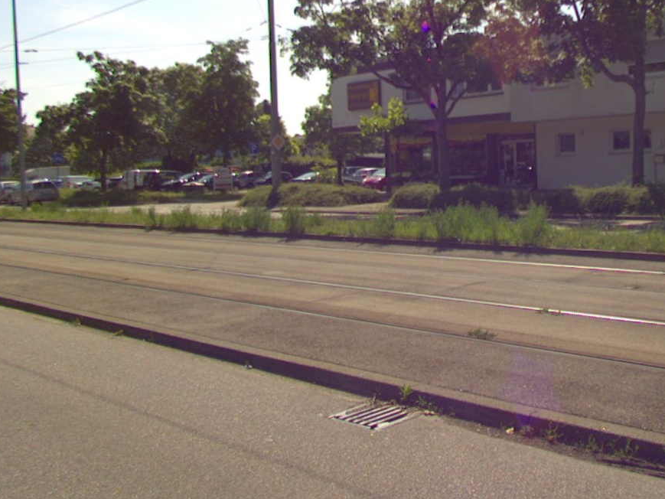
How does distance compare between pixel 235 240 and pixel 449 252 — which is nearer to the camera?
pixel 449 252

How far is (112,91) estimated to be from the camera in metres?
44.7

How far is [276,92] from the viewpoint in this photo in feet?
114

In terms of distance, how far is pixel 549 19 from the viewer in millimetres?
21207

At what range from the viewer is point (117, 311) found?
9.17 meters

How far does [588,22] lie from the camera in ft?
68.9

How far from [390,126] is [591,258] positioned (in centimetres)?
2366

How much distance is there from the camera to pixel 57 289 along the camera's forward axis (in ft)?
36.8

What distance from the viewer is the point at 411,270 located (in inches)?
452

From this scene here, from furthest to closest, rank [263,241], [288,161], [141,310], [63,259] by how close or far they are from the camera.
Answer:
[288,161], [263,241], [63,259], [141,310]

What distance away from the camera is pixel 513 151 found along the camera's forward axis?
41626 mm

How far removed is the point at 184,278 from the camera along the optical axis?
12.0 meters

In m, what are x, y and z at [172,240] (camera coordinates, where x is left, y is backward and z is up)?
(3.81, -19.26, 0.24)

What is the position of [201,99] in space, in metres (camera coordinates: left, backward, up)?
(8.01, -48.27, 9.09)

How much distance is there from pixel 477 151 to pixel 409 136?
32.6 ft

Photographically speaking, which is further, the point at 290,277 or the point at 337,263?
the point at 337,263

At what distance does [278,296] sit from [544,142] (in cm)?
2691

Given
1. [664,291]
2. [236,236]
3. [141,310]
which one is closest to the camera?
[664,291]

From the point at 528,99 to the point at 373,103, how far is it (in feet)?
31.4

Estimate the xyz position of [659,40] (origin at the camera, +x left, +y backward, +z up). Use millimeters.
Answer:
(-12446, -27297, 7708)

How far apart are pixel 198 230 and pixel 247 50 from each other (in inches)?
1274

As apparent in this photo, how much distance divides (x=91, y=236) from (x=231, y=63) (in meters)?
28.8
